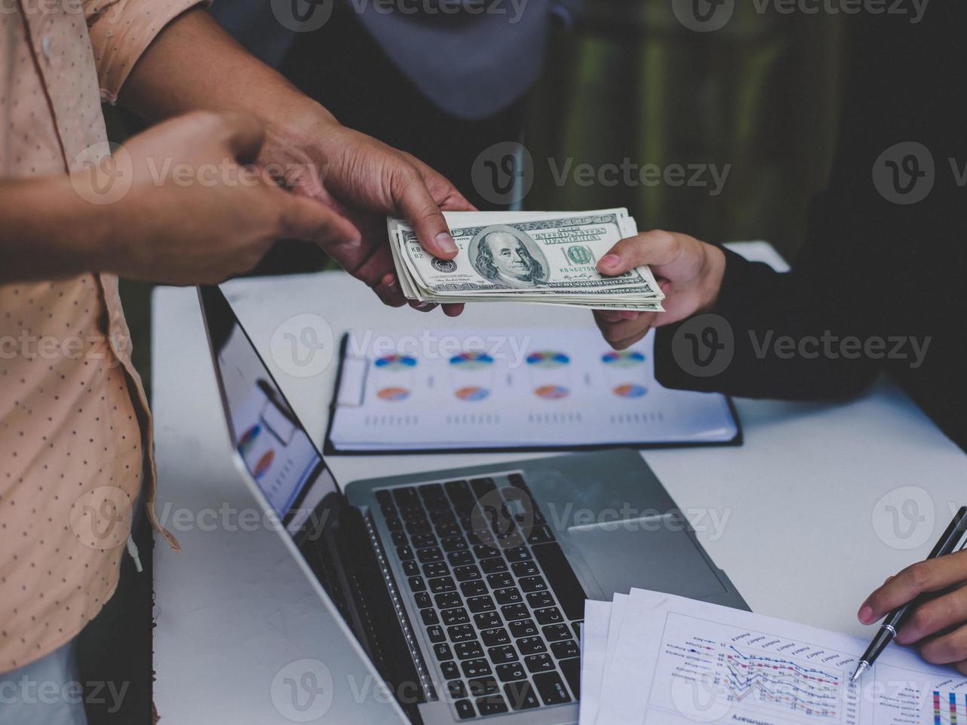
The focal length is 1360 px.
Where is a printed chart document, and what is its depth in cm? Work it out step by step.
Location: (513, 393)
Edges: (337, 386), (729, 403)
Size in pixels = sqrt((729 - 337)**2 + (403 - 386)**2) = 392 px
Real size ~ 29.5 cm
Distance = focal length * real size / size in pixels = 1360 * 29.5 / 392 = 102.3 cm
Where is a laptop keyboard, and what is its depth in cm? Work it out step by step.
Location: (489, 594)
Edges: (436, 483), (542, 705)
Size in pixels = sqrt((542 - 436)**2 + (705 - 483)**2) = 246 px
Real size ~ 14.7 cm
Distance = focal length * real size / size in pixels = 1360 * 14.7 / 246 = 81.3 cm
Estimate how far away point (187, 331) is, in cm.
109.1
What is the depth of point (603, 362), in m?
1.070
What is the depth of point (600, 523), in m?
0.876
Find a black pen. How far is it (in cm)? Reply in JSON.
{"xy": [905, 609], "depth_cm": 79.0}
